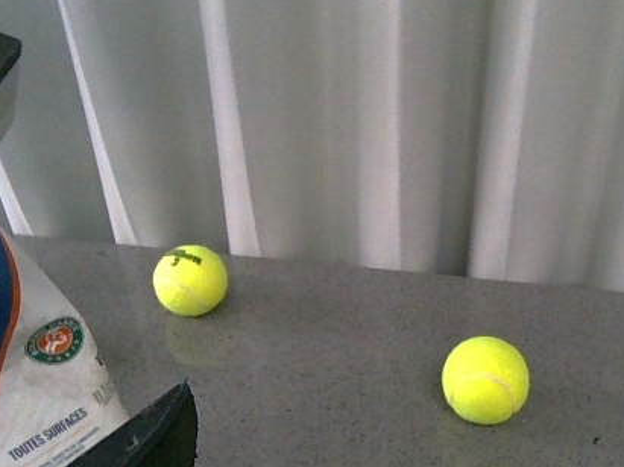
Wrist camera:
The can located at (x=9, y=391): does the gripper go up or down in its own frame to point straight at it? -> Down.
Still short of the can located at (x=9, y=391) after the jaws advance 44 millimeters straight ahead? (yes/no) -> Yes.
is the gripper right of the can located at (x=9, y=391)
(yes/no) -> Yes.
